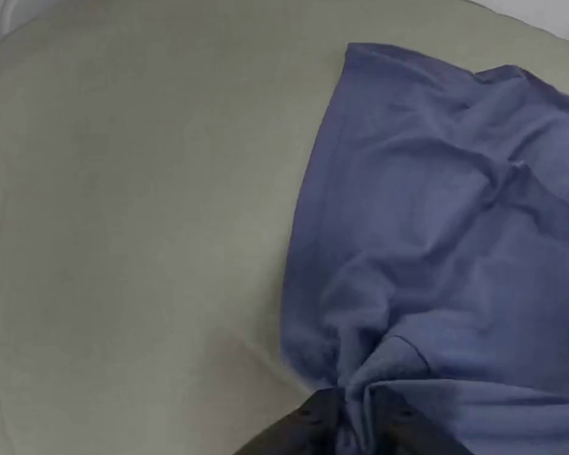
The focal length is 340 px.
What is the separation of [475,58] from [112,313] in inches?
23.08

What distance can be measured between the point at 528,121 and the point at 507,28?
55.2cm

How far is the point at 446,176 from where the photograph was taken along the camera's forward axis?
256 mm

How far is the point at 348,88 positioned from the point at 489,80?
0.627 feet

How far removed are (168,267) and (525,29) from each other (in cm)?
99.0

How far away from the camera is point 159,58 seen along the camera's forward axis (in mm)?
414

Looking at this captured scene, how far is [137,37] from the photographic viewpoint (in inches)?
18.52

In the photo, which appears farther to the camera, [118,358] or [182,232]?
[182,232]

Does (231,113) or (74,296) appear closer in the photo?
(74,296)

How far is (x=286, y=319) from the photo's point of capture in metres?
0.204

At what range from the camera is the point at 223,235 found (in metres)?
0.243

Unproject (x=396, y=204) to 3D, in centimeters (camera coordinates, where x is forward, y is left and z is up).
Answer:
(24.4, -8.2, 1.8)

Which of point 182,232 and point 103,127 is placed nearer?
point 182,232

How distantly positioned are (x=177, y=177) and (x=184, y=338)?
13.4 cm

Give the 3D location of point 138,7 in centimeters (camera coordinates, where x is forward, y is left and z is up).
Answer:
(57.5, 31.5, 43.8)

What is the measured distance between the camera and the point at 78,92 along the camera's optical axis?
0.375 m

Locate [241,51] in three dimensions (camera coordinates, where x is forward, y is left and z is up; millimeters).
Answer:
(416, 65, 229)

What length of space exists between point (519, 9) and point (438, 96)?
2.733 feet

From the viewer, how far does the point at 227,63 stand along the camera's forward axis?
0.397 m

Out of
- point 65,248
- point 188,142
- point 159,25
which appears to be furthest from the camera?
point 159,25

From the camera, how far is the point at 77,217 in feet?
0.846

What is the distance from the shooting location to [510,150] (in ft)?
0.912

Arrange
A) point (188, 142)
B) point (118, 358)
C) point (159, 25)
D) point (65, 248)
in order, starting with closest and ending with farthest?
point (118, 358) < point (65, 248) < point (188, 142) < point (159, 25)
